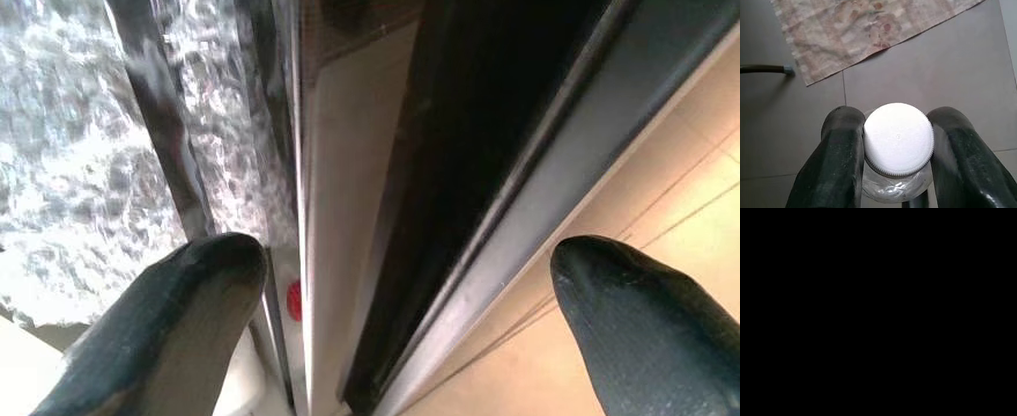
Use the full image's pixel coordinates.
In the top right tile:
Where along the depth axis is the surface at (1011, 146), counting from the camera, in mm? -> 665
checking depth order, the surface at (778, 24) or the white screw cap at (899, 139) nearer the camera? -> white screw cap at (899, 139)
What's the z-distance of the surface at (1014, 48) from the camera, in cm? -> 67.2
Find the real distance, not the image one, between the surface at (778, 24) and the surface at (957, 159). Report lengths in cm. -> 81.4
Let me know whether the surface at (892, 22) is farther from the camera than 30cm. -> yes
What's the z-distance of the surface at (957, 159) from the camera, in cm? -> 6.6
